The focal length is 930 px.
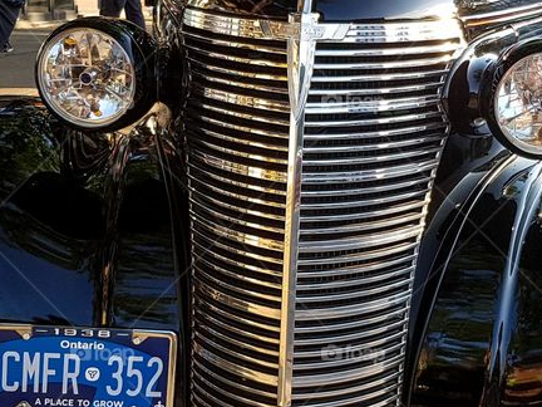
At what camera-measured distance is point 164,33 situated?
2.58 meters

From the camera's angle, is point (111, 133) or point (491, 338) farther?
point (111, 133)

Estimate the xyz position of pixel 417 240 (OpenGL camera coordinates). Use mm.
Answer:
(336, -85, -2123)

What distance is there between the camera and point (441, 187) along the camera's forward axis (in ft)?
7.27

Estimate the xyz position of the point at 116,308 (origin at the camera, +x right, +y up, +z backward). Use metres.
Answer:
(-0.35, -0.23, -2.12)

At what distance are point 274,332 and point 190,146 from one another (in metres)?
0.51

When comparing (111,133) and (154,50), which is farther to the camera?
(111,133)

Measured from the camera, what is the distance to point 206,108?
2.17 metres

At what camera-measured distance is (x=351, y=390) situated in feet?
6.68

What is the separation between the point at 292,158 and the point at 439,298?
457 millimetres

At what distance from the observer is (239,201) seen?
6.85 feet

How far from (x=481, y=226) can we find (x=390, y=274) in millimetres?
271

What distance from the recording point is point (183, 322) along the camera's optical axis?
2.13 m

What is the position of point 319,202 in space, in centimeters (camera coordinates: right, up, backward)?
(10, 0, -200)

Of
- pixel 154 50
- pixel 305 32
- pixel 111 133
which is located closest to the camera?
pixel 305 32

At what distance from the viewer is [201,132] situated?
2.19m

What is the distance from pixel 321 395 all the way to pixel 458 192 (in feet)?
1.96

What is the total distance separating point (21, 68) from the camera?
395 inches

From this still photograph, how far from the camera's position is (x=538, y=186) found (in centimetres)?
233

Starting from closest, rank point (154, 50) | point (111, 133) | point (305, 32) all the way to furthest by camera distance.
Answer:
1. point (305, 32)
2. point (154, 50)
3. point (111, 133)

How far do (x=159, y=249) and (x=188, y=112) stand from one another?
333mm

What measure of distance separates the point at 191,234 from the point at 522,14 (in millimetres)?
1122
